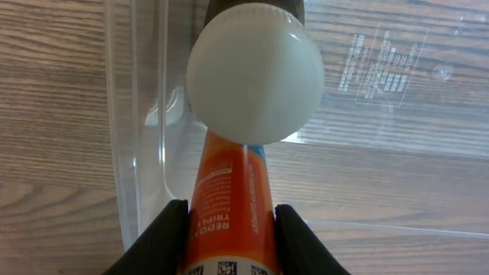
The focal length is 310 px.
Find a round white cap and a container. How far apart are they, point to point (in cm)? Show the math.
Round white cap: at (256, 69), depth ~ 6.1 cm
Container: at (401, 170), depth ~ 21.5 cm
Gap in the image plane ~ 12.6 cm
Depth gap = 21.5 - 6.1 = 15.4 cm
Straight-line distance = sqrt(gap in the image plane**2 + depth gap**2) = sqrt(12.6**2 + 15.4**2) = 19.9 cm
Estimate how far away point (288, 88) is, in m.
0.063
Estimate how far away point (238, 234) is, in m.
0.075
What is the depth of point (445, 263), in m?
0.256
